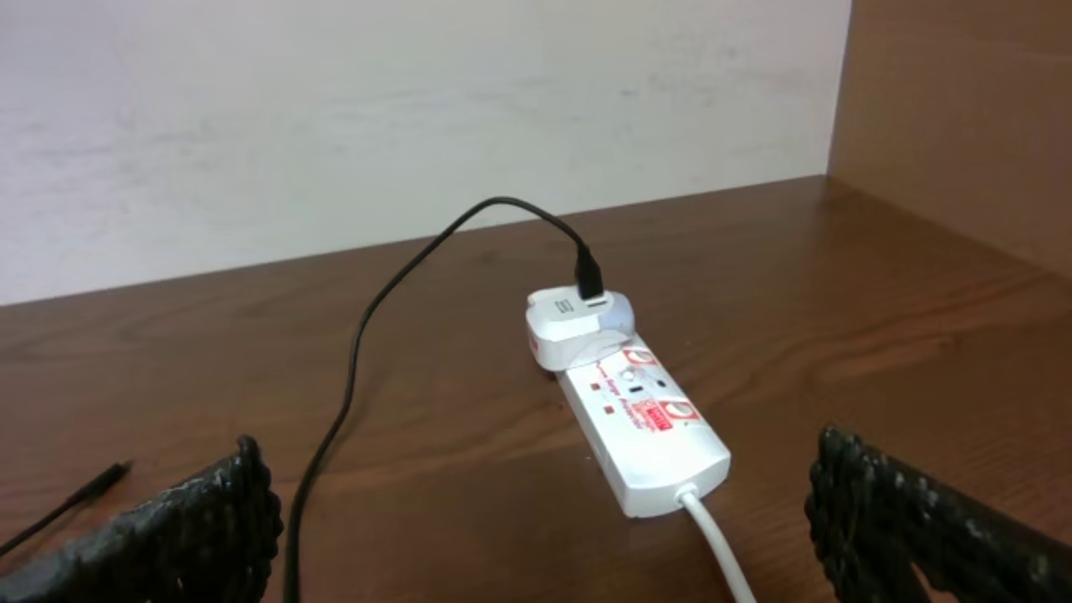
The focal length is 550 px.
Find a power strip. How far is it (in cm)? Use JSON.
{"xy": [660, 451], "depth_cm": 28.6}
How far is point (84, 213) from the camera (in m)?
0.52
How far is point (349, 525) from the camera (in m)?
0.29
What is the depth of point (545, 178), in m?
0.63
